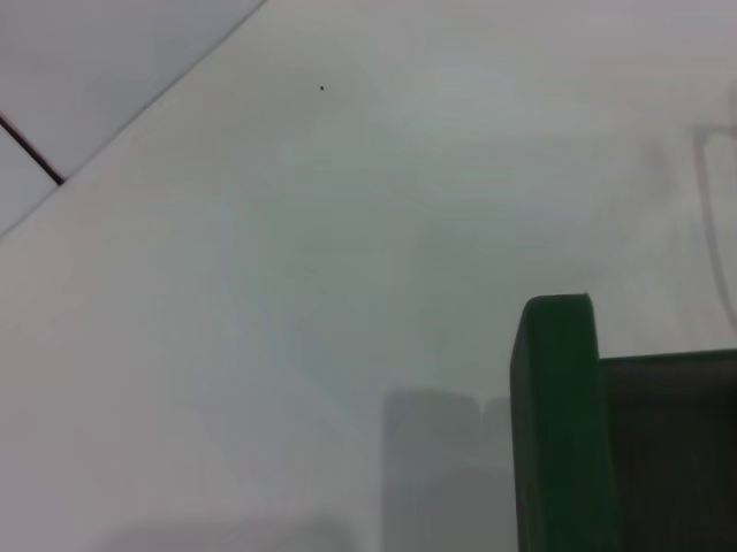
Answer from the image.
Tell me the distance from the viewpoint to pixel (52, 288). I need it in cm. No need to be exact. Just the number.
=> 34
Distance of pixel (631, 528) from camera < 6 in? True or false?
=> False.
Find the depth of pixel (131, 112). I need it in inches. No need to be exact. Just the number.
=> 14
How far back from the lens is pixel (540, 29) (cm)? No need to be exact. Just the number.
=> 36
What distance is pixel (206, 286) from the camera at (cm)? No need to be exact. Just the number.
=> 33
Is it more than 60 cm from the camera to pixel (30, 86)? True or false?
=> False.
